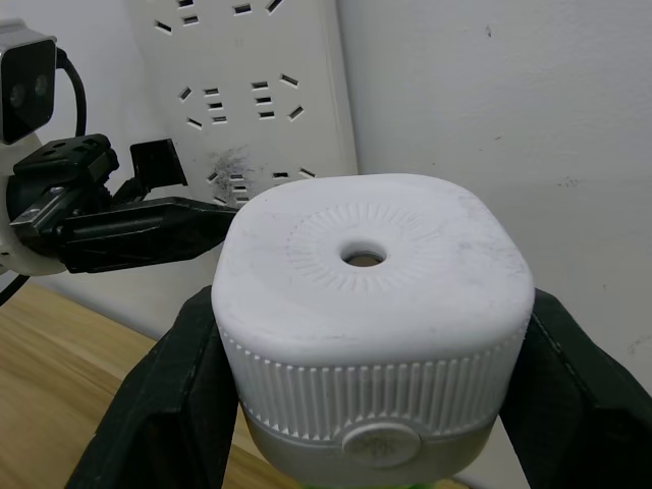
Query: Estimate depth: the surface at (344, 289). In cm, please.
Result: approximately 6.5 cm
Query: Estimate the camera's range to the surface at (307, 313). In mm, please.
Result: approximately 61 mm
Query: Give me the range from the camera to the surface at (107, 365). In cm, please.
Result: approximately 42.1 cm
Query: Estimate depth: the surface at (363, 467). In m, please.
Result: approximately 0.069 m
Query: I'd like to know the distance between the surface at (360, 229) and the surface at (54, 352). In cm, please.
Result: approximately 49.5 cm
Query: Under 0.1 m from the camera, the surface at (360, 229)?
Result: yes
